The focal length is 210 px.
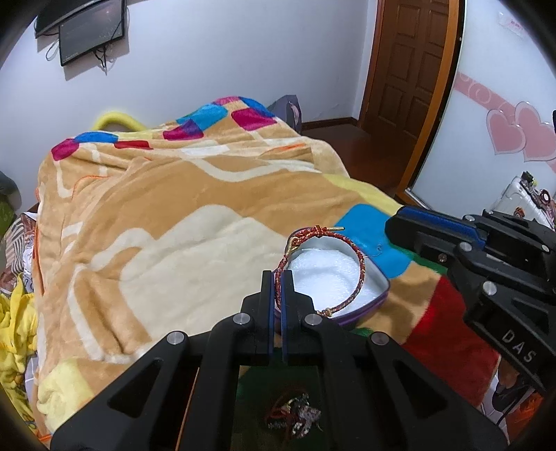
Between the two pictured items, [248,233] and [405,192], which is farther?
[405,192]

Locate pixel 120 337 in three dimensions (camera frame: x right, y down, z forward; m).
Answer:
(-0.145, 0.105, 0.135)

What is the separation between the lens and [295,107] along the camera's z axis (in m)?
1.244

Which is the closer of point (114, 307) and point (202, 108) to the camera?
point (114, 307)

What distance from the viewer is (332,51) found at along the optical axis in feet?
4.162

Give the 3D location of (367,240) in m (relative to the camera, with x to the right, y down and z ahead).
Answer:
(0.101, 0.019, 0.228)

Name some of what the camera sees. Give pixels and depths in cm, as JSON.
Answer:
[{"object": "white-lined box", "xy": [324, 274], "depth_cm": 17.5}]

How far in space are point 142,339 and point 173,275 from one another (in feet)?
0.239

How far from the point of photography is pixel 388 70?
1.301m

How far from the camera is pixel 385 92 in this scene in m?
1.454

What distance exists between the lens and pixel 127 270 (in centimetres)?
18.5

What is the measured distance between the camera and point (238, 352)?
0.066 meters

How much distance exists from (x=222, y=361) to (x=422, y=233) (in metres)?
0.105

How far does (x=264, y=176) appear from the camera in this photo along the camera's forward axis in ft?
0.983

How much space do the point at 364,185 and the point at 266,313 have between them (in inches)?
11.15

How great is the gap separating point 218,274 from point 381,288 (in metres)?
0.147

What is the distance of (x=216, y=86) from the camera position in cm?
110.2
